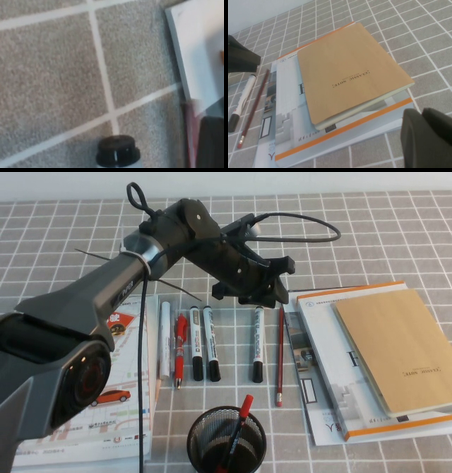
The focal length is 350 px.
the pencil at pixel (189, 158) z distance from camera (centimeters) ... 15.2
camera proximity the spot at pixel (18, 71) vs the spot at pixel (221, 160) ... spot at pixel (221, 160)
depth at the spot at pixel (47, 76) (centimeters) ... 11.2
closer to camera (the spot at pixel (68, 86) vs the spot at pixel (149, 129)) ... spot at pixel (68, 86)
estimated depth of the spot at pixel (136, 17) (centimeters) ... 13.0
